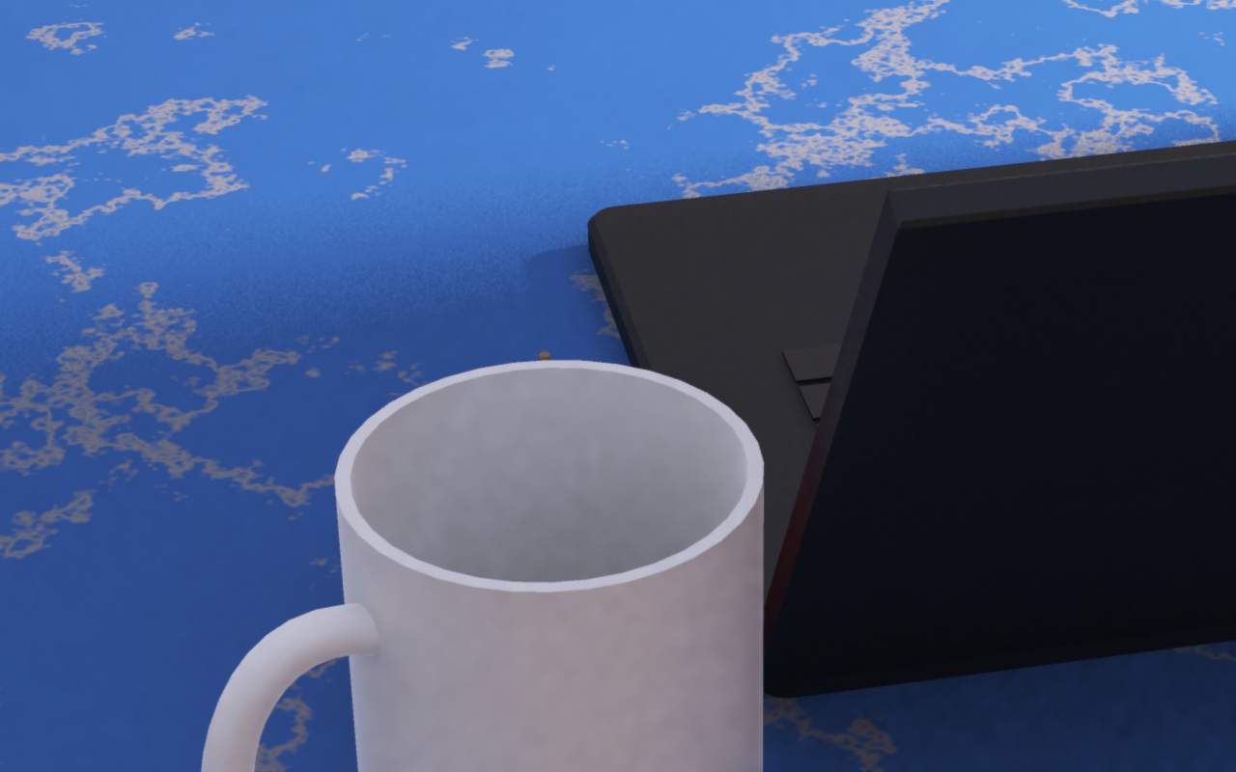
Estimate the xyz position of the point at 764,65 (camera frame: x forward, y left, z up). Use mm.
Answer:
(1023, -47, 104)

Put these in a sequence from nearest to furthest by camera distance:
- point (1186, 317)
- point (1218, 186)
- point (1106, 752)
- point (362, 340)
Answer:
point (1218, 186), point (1186, 317), point (1106, 752), point (362, 340)

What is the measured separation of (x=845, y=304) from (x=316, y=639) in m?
0.305

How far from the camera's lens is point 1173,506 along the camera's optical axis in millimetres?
671

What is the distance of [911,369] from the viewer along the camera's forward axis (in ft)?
1.939

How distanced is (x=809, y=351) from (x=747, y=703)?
236 millimetres

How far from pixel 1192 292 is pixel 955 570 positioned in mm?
120

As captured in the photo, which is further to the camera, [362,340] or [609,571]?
[362,340]

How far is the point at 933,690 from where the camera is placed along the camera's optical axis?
0.733 metres

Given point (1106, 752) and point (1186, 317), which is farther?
point (1106, 752)

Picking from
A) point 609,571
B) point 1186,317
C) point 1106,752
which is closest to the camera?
point 1186,317

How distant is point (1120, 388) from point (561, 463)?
11.7cm

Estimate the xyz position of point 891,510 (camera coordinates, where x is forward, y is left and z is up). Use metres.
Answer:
(0.648, -0.056, -0.025)

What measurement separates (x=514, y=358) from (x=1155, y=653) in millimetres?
210

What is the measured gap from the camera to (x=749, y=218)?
35.74 inches

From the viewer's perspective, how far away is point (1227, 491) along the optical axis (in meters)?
0.669

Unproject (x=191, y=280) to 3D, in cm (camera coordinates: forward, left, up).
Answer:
(90.9, 12.2, 3.0)

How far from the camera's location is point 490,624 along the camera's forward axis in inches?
22.81

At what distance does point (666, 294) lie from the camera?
0.871 m

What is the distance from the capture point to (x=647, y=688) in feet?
1.937

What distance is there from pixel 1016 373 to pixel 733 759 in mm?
94

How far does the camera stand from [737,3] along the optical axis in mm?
1065
